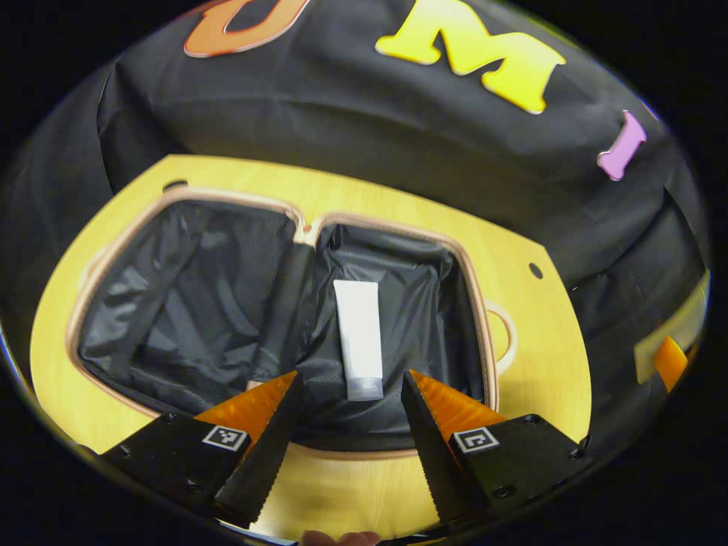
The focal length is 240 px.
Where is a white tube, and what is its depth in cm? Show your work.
Position in the image: (359, 337)
Edges: (340, 341), (381, 338)
Size in the image = √((381 - 340)² + (341 - 338)²) = 41 px
True size ≈ 4.4 cm
Distance from the camera = focal length · true size / size in the image = 240 · 4.4 / 41 = 25.8 cm
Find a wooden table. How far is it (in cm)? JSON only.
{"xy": [544, 356], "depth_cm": 34.5}
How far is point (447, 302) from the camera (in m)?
0.326
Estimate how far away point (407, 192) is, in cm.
51.5
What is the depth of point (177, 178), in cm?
35.7
